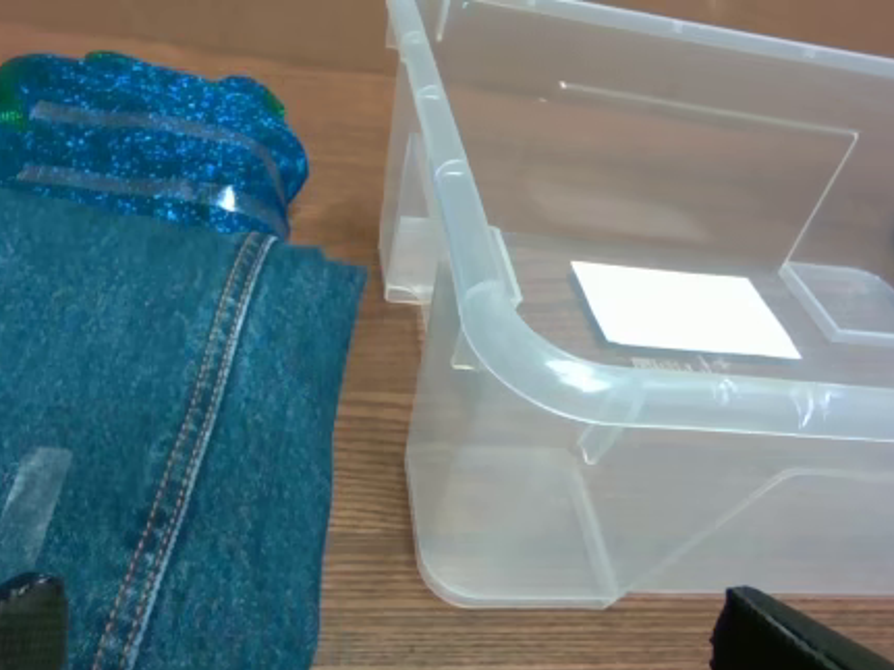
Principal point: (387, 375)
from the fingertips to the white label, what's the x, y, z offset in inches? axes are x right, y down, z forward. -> (6.3, -2.9, 11.6)
